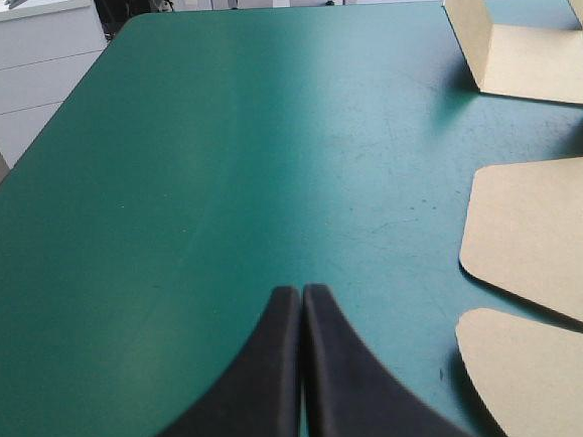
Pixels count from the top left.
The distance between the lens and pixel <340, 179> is 41.9 cm.
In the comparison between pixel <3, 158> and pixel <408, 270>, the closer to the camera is pixel <408, 270>.
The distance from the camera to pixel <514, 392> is 27.6 cm.
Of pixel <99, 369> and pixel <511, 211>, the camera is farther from pixel <511, 211>.
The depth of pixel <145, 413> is 28.2 cm.
